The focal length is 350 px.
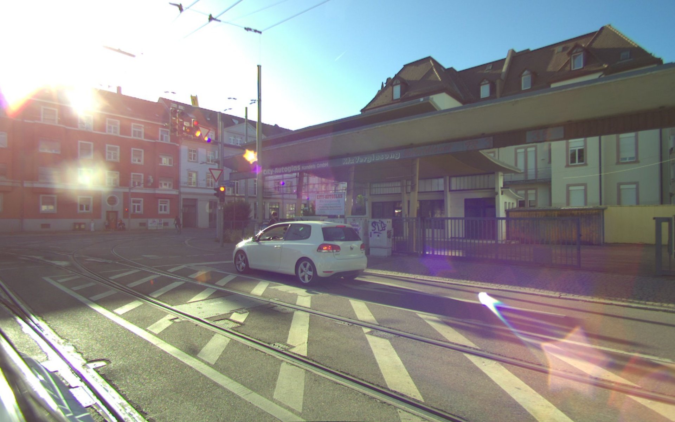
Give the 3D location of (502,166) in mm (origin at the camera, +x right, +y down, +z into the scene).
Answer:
(9369, -2316, 19266)

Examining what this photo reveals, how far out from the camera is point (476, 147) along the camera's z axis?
12000mm

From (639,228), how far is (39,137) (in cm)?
5571

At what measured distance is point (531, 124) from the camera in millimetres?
10968

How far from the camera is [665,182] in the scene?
2727cm

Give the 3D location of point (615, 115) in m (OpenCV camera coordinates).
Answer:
(7.72, -2.51, 9.58)

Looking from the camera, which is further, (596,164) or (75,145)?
(75,145)

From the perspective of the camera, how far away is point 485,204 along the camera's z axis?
74.1ft

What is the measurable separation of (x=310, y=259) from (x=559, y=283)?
19.1 feet

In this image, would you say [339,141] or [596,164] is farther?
[596,164]

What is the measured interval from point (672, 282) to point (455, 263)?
16.3 feet

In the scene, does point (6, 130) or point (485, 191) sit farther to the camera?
point (6, 130)

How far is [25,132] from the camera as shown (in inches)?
1570

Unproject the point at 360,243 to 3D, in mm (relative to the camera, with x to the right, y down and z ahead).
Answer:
(685, 805, 8514)

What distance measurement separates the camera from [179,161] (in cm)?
5326

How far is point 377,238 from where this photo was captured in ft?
44.0

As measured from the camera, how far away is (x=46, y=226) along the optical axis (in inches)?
1619

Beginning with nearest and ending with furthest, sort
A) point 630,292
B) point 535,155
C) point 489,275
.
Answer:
point 630,292, point 489,275, point 535,155

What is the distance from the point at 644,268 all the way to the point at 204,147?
5623cm

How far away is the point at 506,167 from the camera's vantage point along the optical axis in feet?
64.8

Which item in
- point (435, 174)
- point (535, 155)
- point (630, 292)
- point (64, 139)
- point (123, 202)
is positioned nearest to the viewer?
point (630, 292)

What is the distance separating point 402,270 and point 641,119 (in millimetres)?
7383

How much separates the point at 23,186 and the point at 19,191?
0.70 m
